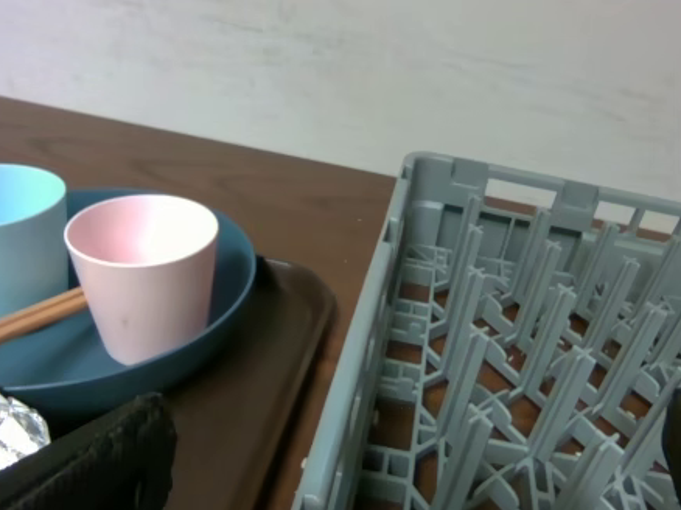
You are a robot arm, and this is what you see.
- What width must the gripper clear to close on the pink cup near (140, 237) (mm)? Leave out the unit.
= 68
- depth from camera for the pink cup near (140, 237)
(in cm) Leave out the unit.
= 30.3
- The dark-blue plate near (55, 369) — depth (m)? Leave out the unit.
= 0.283
